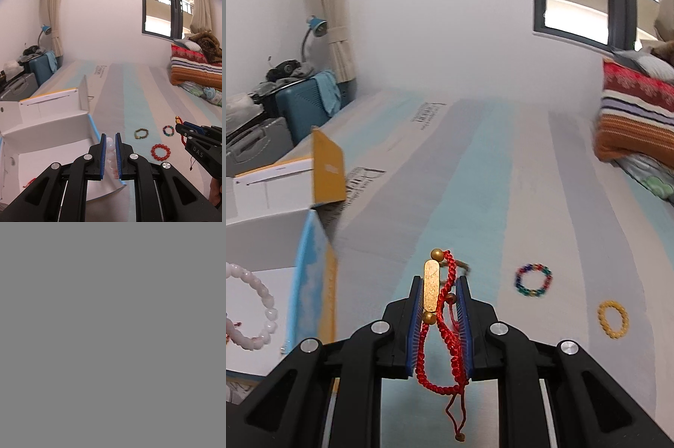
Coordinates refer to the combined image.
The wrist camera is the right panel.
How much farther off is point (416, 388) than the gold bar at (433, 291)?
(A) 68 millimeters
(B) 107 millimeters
(B)
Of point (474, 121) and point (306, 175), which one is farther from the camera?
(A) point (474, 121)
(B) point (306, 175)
(A)
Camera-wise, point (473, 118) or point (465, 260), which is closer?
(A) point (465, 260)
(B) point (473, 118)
(A)
